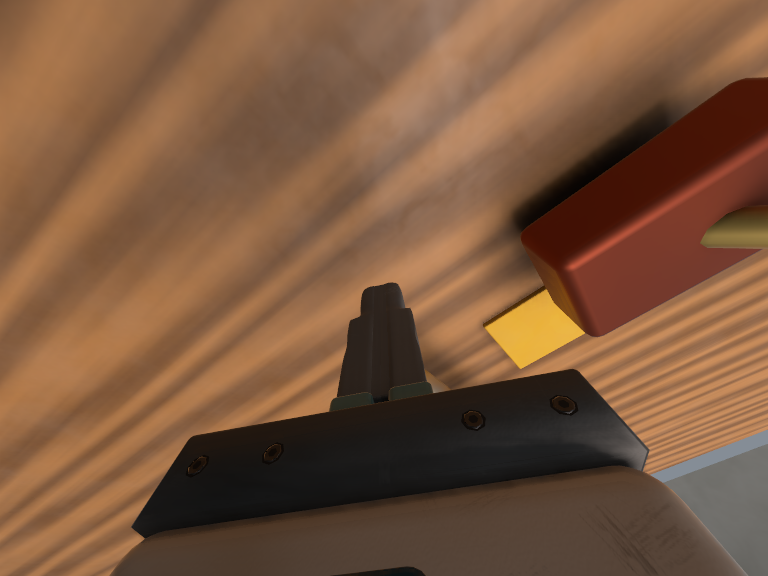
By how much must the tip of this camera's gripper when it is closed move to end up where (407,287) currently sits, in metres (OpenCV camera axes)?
(0.019, -0.011, 0.084)

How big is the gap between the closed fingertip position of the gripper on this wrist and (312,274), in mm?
87

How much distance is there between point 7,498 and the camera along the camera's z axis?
32.8 centimetres

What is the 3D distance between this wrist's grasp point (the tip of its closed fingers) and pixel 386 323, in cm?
4.1

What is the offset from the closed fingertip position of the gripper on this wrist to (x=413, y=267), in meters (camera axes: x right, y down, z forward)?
(0.023, -0.027, 0.073)

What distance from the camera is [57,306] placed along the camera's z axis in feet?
0.650

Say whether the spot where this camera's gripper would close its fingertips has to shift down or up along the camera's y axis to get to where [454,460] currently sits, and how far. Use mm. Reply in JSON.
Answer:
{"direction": "down", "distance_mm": 21}

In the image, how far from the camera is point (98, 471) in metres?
0.325

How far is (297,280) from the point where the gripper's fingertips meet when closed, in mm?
95

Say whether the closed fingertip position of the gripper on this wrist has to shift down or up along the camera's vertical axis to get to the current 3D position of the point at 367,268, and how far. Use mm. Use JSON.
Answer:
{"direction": "up", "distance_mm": 26}

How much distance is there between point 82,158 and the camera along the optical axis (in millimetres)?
151

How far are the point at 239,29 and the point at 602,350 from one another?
0.447 meters

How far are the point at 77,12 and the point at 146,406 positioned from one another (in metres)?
0.299

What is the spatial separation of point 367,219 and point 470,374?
0.757 feet

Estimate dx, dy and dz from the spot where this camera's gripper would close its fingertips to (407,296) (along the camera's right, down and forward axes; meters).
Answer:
(0.020, -0.003, 0.090)

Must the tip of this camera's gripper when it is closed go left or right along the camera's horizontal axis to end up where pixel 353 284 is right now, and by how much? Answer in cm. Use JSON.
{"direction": "left", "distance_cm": 2.6}

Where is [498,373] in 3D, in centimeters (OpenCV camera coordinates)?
(13.9, 10.4, 33.6)

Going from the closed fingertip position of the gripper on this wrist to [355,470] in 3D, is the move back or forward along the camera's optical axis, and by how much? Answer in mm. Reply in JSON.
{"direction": "back", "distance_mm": 101}

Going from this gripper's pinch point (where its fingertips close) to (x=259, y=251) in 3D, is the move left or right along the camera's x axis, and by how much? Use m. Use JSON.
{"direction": "left", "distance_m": 0.090}

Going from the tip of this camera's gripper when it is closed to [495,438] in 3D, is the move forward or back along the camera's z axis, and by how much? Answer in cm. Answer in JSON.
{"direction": "back", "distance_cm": 10.1}
